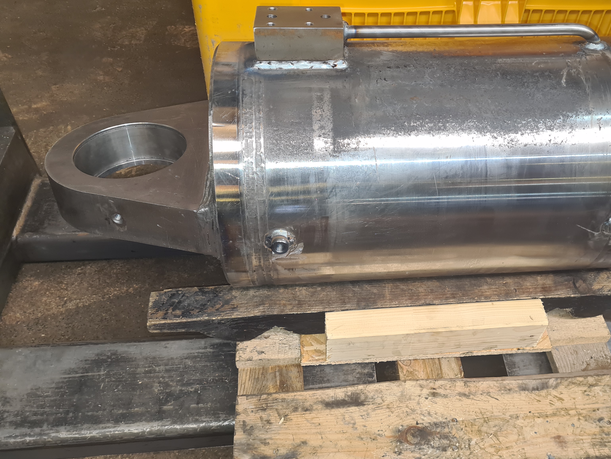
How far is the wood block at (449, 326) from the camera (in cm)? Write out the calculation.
Edge pixels: (326, 339), (547, 323)
True size ≈ 34.4 cm
Size in pixels = √((547 - 326)² + (339 - 323)²) = 222 px
Focal length ≈ 600 px
Distance from the camera = focal length × true size / size in pixels = 600 × 34.4 / 222 = 93.0 cm
